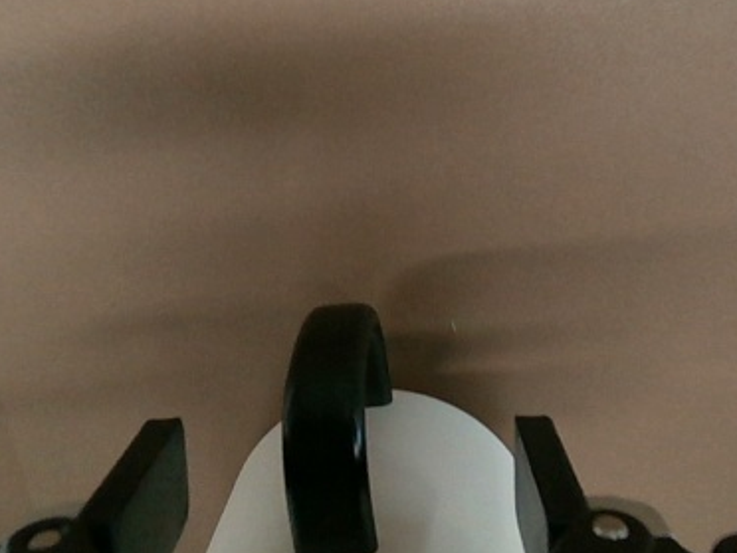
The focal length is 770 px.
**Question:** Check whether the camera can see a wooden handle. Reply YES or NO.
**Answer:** NO

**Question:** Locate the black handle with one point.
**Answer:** 335,431

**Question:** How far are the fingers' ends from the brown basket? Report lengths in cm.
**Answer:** No brown basket in view, so I can't say.

